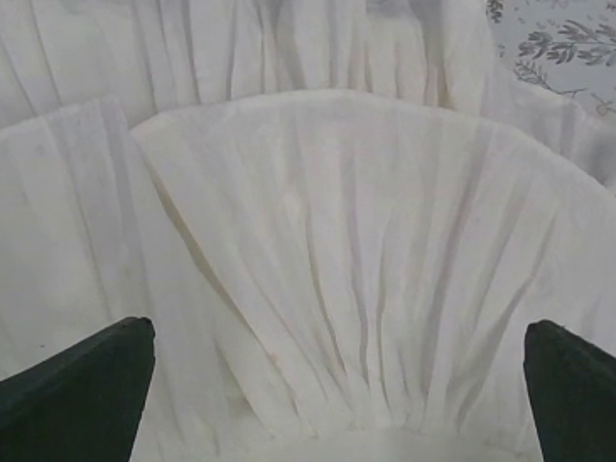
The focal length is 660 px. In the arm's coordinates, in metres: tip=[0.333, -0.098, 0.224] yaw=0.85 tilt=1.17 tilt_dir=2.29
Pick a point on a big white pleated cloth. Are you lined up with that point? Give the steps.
Big white pleated cloth: at (341, 247)
Where the gripper would land if lowered straight down: (232, 381)
Error right in the picture: about 0.054 m
Error up in the picture: about 0.070 m
Picture right, in the arm's axes = (cos(yaw), sin(yaw)) = (cos(0.85), sin(0.85)) = (0.660, 0.751)
Picture up, in the arm's axes = (-sin(yaw), cos(yaw)) = (-0.751, 0.660)
Move = error right * picture right + error up * picture up = 0.054 * (0.660, 0.751) + 0.070 * (-0.751, 0.660) = (-0.017, 0.087) m
Goal = tip + move = (0.333, -0.098) + (-0.017, 0.087) = (0.316, -0.011) m
Distance to move = sqrt((-0.017)^2 + 0.087^2) = 0.089 m
Lined up (within 0.02 m)? 0.089 >= 0.02, so no
